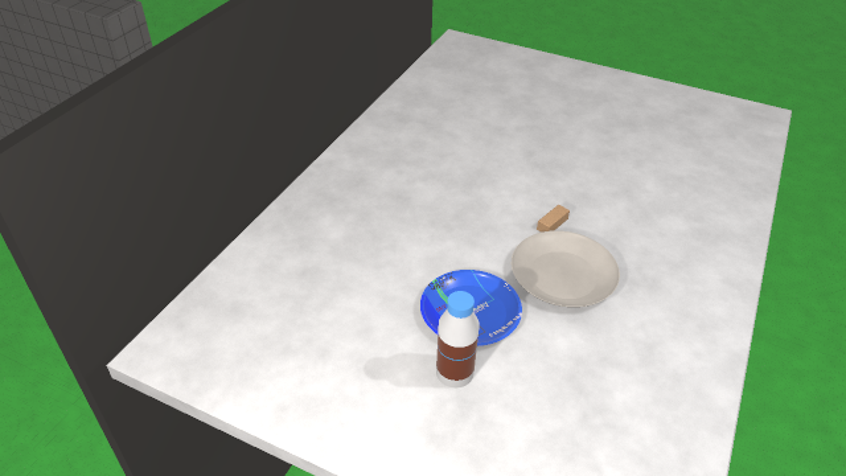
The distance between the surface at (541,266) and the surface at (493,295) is 9.4 cm.
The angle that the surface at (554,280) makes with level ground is 0°.
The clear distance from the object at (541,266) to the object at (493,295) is 1.1 cm.
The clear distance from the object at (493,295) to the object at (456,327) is 1.0 cm.
